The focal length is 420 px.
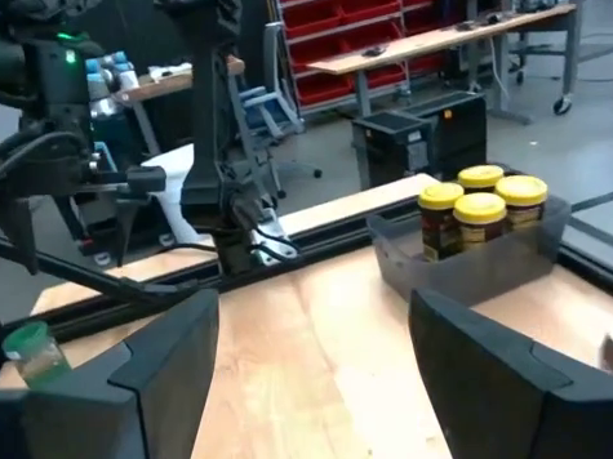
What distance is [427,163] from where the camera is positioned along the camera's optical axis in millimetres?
2293

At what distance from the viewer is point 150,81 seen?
2.552m

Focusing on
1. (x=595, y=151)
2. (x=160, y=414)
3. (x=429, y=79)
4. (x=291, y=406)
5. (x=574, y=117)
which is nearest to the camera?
(x=160, y=414)

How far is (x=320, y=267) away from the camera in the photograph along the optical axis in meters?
0.616

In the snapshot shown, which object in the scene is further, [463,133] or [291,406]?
[463,133]

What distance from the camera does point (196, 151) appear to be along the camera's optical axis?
551 millimetres

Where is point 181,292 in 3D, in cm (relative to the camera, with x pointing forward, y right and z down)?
(58.8, -18.0, 9.0)

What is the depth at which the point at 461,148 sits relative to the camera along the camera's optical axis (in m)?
2.489

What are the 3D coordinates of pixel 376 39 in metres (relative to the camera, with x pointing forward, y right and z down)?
(4.330, 0.700, -1.941)

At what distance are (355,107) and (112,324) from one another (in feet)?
14.803

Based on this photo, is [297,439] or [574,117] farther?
[574,117]

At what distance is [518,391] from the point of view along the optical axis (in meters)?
0.068

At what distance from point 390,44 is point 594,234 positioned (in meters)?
2.173

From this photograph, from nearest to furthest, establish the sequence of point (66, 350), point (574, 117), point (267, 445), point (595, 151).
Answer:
point (267, 445) < point (66, 350) < point (595, 151) < point (574, 117)

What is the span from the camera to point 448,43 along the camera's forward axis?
9.908 ft

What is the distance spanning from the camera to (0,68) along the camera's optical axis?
0.293 m

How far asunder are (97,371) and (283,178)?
334.1 cm

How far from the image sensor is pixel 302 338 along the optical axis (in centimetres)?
49.0

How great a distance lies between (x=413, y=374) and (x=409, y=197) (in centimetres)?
36.3

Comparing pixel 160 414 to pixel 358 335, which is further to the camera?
pixel 358 335

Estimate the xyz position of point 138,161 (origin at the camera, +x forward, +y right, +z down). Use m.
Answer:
(2.600, -1.074, -0.433)

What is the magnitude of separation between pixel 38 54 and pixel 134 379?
36.9 cm

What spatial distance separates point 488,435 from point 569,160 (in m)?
3.114
